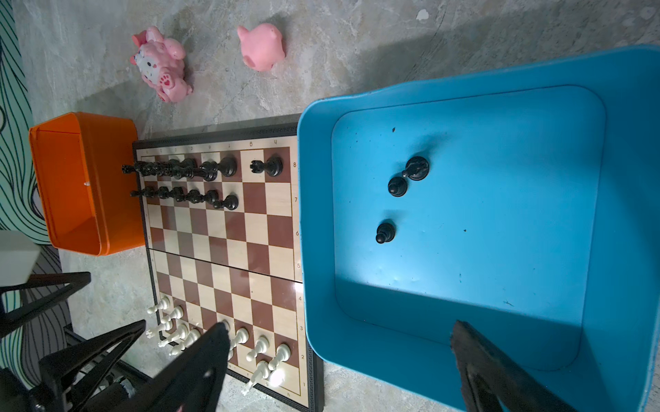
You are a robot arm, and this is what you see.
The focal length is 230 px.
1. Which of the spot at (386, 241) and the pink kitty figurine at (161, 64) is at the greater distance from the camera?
pink kitty figurine at (161, 64)
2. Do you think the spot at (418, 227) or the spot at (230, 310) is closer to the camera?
spot at (418, 227)
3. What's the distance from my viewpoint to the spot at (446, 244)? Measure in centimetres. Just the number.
18
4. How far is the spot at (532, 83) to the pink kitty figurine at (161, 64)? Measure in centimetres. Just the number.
34
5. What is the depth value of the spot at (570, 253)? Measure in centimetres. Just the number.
15
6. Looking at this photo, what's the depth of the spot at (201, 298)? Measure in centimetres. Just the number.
30
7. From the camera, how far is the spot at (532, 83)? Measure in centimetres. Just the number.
14
